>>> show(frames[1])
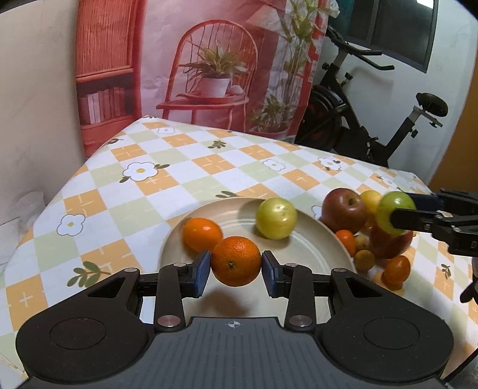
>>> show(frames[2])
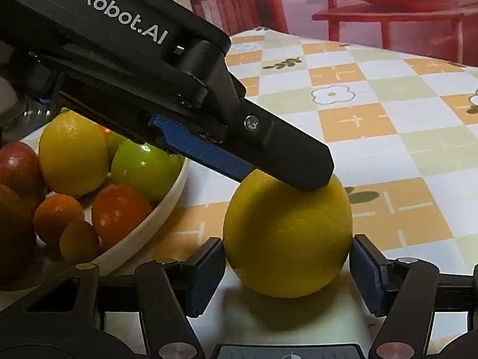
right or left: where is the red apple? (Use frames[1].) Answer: Right.
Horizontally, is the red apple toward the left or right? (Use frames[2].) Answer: Left.
